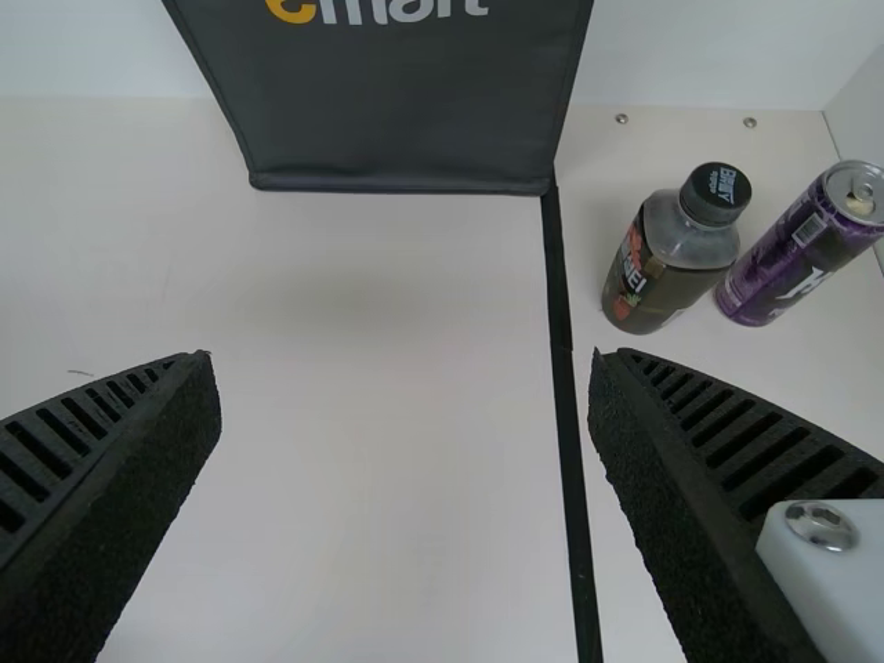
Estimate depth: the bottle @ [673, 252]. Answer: 14.7 in.
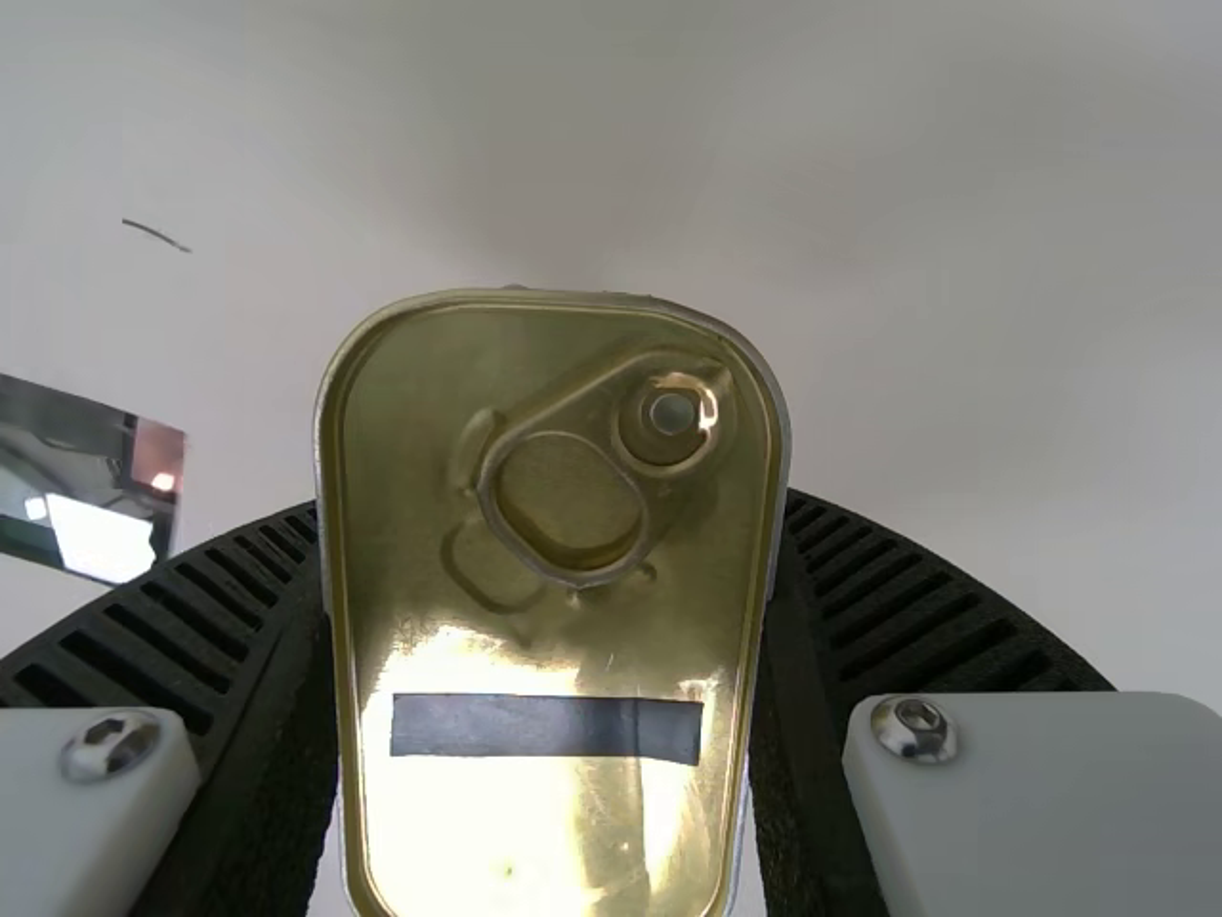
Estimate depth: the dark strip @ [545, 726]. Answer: 3.7 in.
